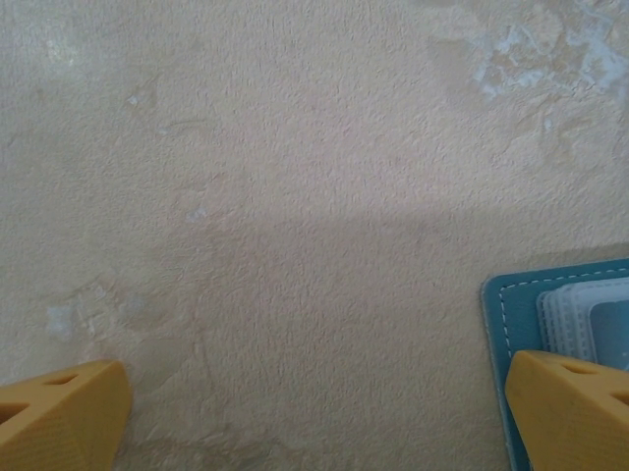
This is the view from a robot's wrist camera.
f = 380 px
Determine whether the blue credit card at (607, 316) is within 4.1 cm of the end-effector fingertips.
no
